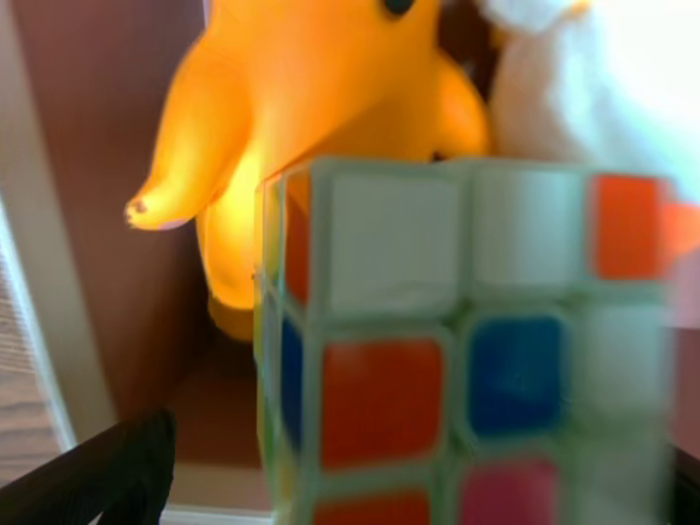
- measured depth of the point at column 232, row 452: 12 cm.
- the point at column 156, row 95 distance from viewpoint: 13 cm.
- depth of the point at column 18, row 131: 9 cm.
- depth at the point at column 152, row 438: 9 cm.
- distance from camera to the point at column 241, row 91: 10 cm.
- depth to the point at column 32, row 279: 10 cm.
